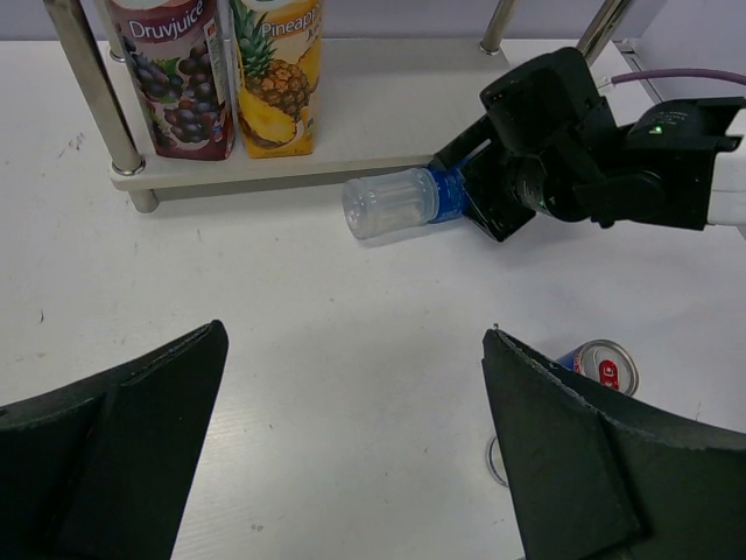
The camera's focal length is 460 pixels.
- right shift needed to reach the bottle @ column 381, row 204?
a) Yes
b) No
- a) Yes
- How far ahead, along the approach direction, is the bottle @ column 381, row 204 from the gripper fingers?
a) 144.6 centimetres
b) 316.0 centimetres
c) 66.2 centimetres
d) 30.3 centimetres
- d) 30.3 centimetres
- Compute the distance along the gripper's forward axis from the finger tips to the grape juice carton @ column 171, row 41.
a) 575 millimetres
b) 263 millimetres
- b) 263 millimetres
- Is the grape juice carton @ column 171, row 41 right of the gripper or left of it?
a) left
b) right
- a) left
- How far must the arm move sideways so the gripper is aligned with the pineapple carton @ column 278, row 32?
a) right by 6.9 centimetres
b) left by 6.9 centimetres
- b) left by 6.9 centimetres
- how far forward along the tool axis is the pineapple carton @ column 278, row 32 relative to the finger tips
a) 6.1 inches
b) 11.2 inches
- b) 11.2 inches
